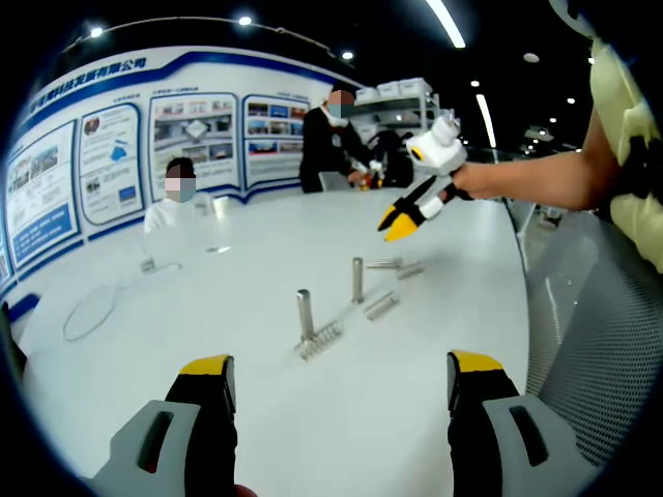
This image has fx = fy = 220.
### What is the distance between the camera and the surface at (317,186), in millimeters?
about 1515 mm

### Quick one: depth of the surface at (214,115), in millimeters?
about 1602 mm

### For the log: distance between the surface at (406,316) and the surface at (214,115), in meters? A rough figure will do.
about 2.37 m

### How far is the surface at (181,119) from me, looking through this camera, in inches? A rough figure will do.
about 54 in

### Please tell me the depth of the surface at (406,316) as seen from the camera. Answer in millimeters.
about 241 mm

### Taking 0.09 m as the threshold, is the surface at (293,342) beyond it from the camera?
yes

